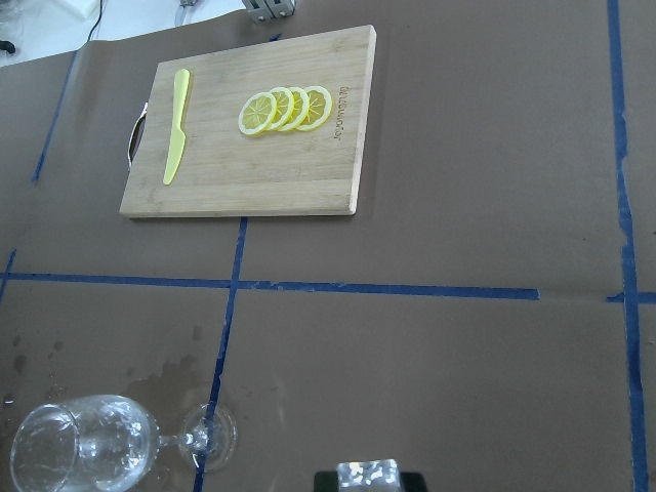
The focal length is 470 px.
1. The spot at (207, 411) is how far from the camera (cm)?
51.1 centimetres
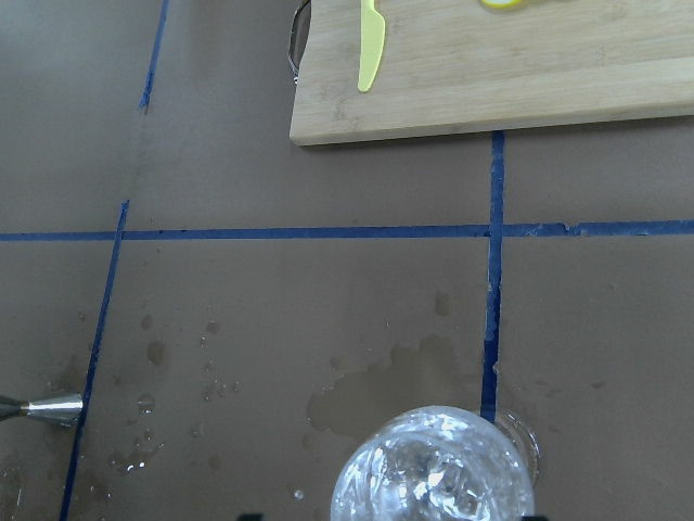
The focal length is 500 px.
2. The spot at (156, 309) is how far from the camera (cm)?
50.5 centimetres
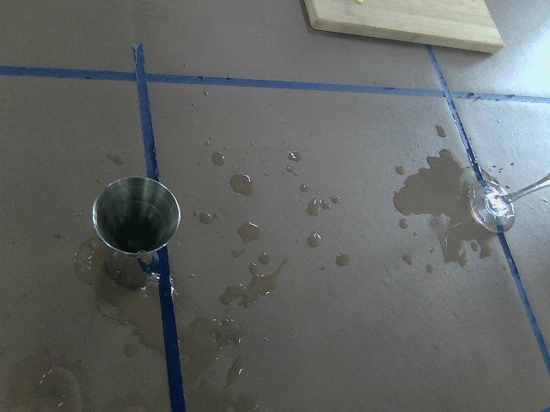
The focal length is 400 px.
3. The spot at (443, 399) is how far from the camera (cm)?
38.2 centimetres
